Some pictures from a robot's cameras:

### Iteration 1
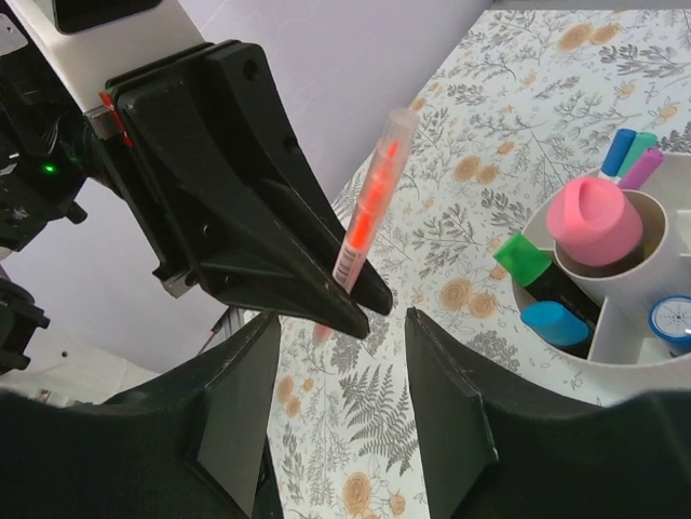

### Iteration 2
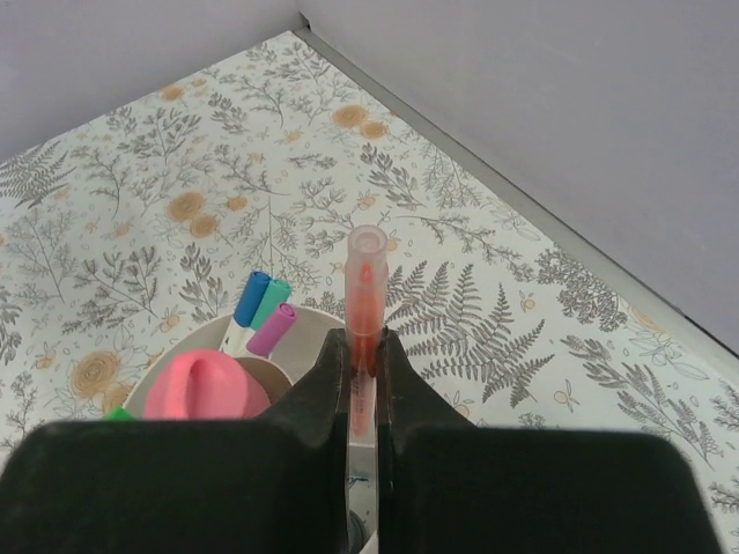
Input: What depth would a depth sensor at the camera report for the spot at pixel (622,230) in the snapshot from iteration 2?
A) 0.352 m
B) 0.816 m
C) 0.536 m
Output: A) 0.352 m
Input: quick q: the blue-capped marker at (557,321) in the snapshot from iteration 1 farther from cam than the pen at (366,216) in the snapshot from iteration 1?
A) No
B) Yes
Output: B) Yes
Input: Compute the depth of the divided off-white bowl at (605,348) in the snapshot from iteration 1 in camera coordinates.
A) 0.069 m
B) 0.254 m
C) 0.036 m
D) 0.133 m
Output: B) 0.254 m
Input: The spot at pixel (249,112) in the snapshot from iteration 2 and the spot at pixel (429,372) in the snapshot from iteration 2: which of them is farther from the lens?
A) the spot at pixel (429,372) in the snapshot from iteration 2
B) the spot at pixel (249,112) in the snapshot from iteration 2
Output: B) the spot at pixel (249,112) in the snapshot from iteration 2
